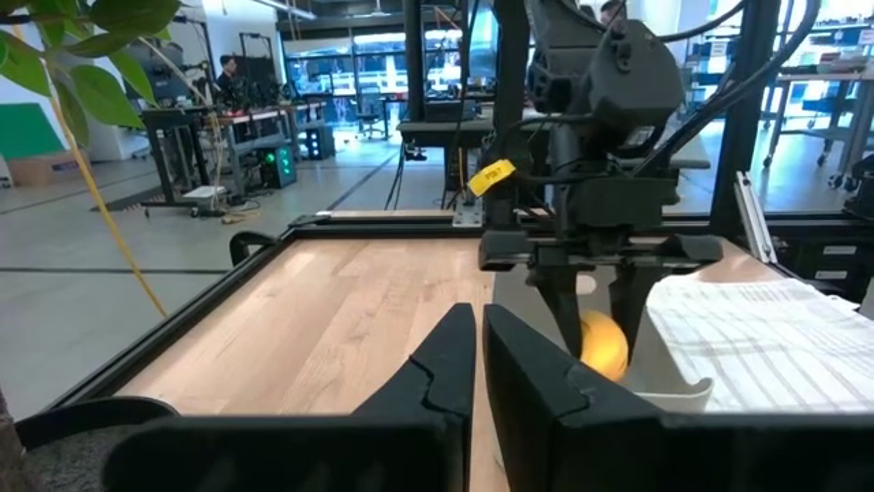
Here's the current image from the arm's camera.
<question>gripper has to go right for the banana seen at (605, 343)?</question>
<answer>yep</answer>
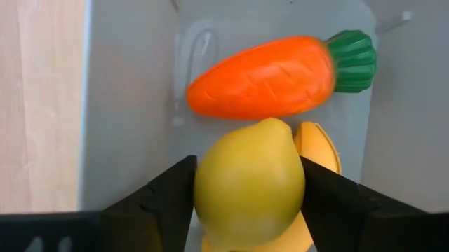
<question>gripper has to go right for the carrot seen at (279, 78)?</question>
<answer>yep</answer>
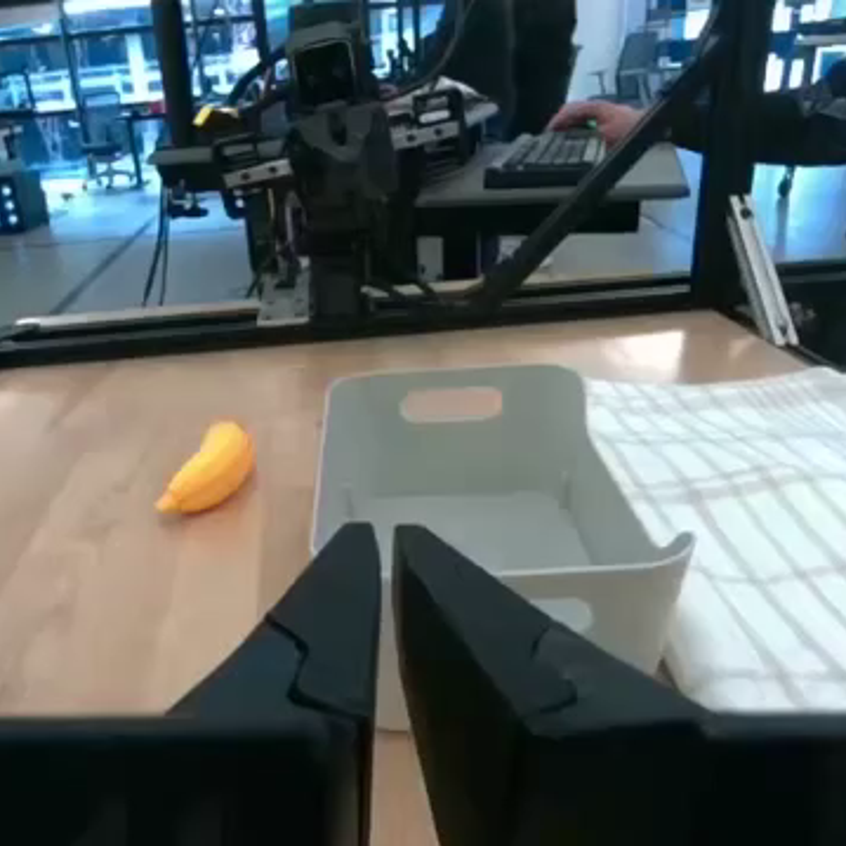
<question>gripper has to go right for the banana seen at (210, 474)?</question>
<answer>nope</answer>
